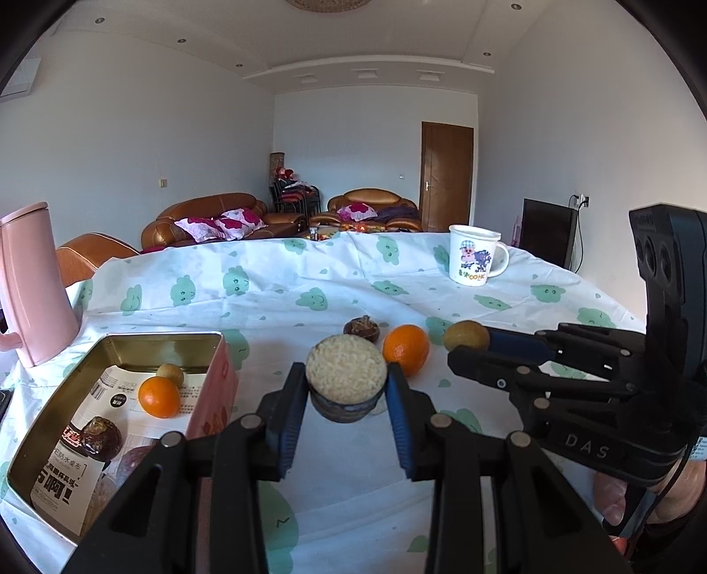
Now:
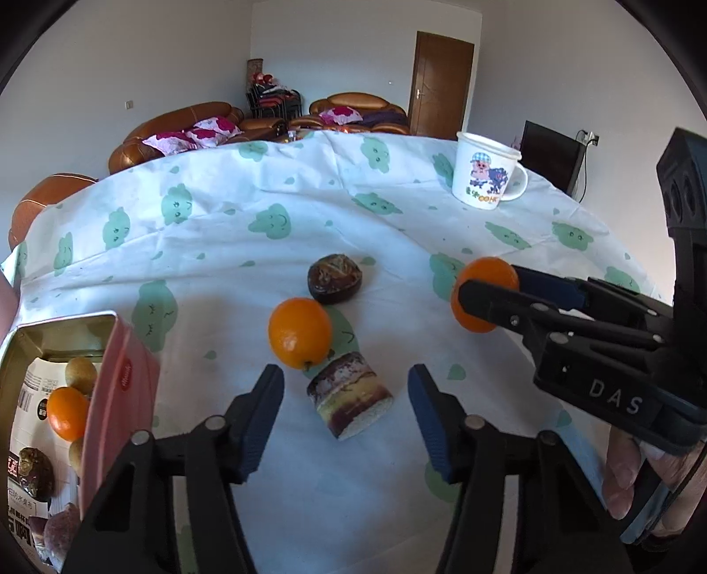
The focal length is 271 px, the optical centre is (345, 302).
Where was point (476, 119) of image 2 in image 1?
[481, 204]
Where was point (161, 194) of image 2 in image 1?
[223, 271]
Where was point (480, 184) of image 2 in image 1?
[469, 266]
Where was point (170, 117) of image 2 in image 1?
[200, 202]
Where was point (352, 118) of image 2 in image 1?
[367, 215]
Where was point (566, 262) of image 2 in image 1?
[542, 313]
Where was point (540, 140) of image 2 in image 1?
[538, 214]
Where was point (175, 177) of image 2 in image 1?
[234, 259]
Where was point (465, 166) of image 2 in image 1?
[456, 253]
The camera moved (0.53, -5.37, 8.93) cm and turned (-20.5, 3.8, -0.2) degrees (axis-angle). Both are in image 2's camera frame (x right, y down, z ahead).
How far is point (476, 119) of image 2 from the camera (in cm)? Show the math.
Same point in image 1: (481, 204)
Lens distortion: too large to triangulate
Estimated depth ≈ 295.2 cm
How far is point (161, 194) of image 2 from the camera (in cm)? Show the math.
Same point in image 1: (223, 271)
Lens distortion: too large to triangulate
Estimated depth ≈ 26.1 cm
